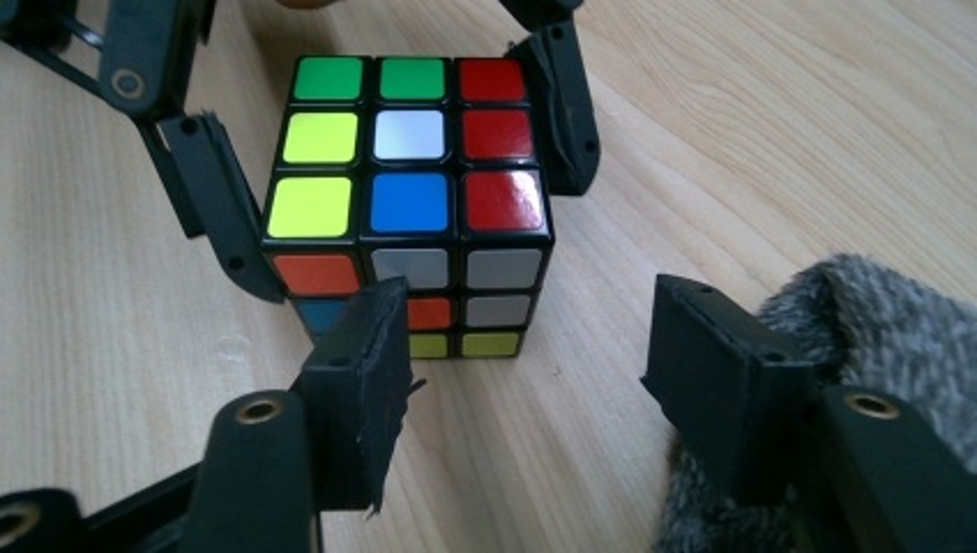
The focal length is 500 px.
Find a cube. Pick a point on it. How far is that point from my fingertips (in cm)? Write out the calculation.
Where the fingertips would meet: at (527, 305), depth ≈ 11.2 cm
Cube: at (411, 201), depth ≈ 8.4 cm
Ahead = object depth − fingertip depth = 8.4 − 11.2 = -2.8 cm
Right of the fingertips ≈ -2.2 cm
Down from the fingertips ≈ -1.9 cm
Straight-line distance = √(ahead² + right² + down²) = √((-2.8)² + (-2.2)² + (-1.9)²) = 4.0 cm
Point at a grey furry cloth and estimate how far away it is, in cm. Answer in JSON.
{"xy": [851, 346], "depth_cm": 10.4}
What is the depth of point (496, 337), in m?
0.118
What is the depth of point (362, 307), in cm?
7.9
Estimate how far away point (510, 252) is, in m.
0.083
